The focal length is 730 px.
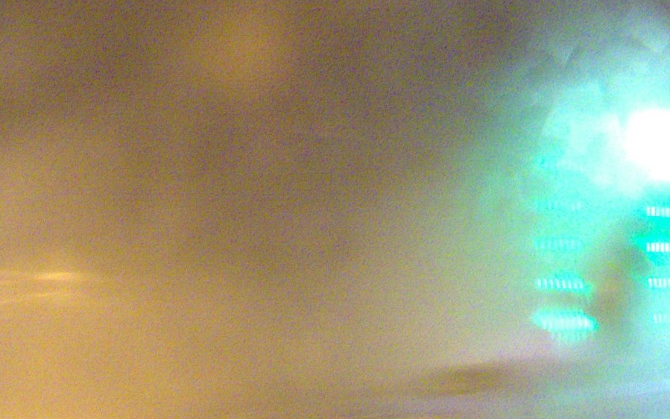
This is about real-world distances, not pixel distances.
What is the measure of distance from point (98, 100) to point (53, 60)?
50cm

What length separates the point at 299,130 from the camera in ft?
25.2

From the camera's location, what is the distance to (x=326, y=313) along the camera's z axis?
783 cm

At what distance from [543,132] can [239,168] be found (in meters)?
4.45

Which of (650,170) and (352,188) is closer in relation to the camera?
(352,188)

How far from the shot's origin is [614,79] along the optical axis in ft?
34.7

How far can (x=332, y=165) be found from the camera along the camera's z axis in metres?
7.97

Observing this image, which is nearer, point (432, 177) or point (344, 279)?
point (344, 279)

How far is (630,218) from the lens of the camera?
11195 millimetres

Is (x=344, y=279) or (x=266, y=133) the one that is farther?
(x=344, y=279)

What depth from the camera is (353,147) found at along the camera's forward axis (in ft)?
26.7

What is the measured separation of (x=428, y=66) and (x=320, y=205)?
2095 mm

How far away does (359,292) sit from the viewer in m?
8.06

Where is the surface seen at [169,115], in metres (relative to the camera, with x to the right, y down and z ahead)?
(-1.54, -0.84, 6.75)

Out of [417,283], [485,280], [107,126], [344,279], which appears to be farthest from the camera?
[485,280]

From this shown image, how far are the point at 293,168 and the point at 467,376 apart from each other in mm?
2991

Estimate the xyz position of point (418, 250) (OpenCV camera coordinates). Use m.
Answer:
(0.95, 0.46, 8.74)

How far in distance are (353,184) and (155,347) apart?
20.6ft

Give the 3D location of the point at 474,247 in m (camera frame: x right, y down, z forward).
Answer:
(1.66, 0.46, 9.18)

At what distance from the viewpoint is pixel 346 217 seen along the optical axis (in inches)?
316

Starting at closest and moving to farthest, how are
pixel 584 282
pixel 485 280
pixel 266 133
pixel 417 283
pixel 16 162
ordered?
1. pixel 16 162
2. pixel 266 133
3. pixel 417 283
4. pixel 485 280
5. pixel 584 282

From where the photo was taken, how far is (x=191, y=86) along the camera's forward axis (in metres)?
6.85

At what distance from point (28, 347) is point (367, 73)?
5974 millimetres
